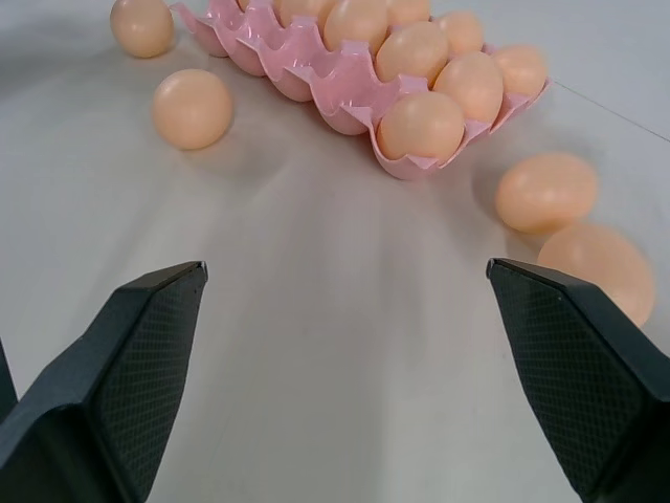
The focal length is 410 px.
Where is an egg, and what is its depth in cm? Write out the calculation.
Pixel: (424, 123)
Edges: (379, 124), (464, 127)
Span in pixels = sqrt((464 - 379)^2 + (127 - 124)^2) = 85 px
Actual span: about 4.6 cm
Depth = focal length * actual span / span in pixels = 410 * 4.6 / 85 = 22.2 cm
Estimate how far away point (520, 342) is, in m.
0.088
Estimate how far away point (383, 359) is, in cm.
17.4
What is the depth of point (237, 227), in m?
0.221
